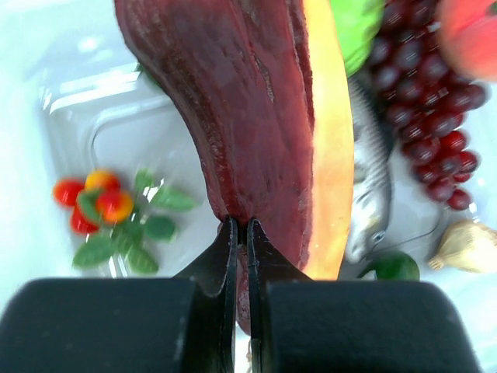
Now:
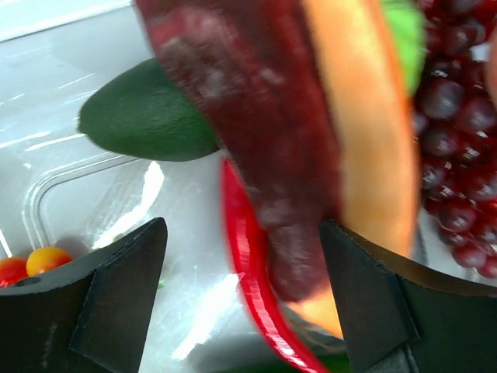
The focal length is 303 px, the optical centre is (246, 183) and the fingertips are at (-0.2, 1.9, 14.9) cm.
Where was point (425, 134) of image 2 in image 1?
[397, 84]
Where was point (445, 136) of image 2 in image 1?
[412, 85]
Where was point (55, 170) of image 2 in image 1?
[104, 117]
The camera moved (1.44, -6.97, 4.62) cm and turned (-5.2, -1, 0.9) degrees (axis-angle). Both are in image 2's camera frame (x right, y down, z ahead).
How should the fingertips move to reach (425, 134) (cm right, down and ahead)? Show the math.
Same point in image 1: (397, 84)
Lens distortion: small
With the camera's turn undone = (397, 84) rotated by (5.2, 1, -0.9) degrees = (407, 49)
Shift in y = 49 - 134 = -85 px
Pixels from centre = 49 - 183 = -134 px
Depth = (focal length × move down - pixels from centre × move ahead) / shift = (303 × (-6.97) - (-134) × 4.62) / (-85) = (-2111.91 - (-619.08)) / (-85) = -1492.83 / (-85) = 17.6 cm
Right of the camera ≈ 10.6 cm
Down from the camera ≈ -2.8 cm
Offset = (right, down, depth) - fingertips = (10.6, -2.8, 17.6) - (-0.2, 1.9, 14.9) = (10.8, -4.7, 2.7) cm
Would the fingertips close on that exact spot? no
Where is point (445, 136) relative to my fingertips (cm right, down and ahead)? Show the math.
Same point in image 1: (412, 85)
Lens distortion: small
With the camera's turn undone = (412, 85) rotated by (5.2, 1, -0.9) degrees = (423, 50)
Shift in y = 50 - 136 = -86 px
Pixels from centre = 50 - 183 = -133 px
Depth = (focal length × move down - pixels from centre × move ahead) / shift = (303 × (-6.97) - (-133) × 4.62) / (-86) = (-2111.91 - (-614.46)) / (-86) = -1497.45 / (-86) = 17.4 cm
Right of the camera ≈ 11.7 cm
Down from the camera ≈ -2.7 cm
Offset = (right, down, depth) - fingertips = (11.7, -2.7, 17.4) - (-0.2, 1.9, 14.9) = (11.9, -4.6, 2.5) cm
Would the fingertips close on that exact spot? no
